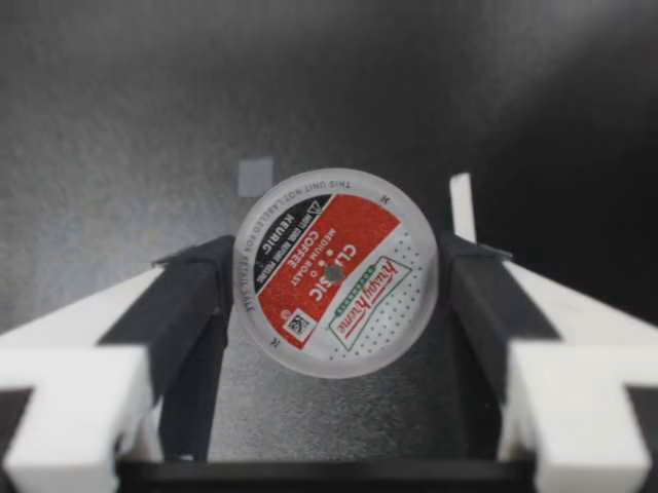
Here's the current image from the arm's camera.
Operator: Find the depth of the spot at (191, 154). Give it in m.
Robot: 0.358m
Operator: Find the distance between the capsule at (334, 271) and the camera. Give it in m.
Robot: 0.120m
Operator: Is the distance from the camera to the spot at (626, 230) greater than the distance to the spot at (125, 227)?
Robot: no
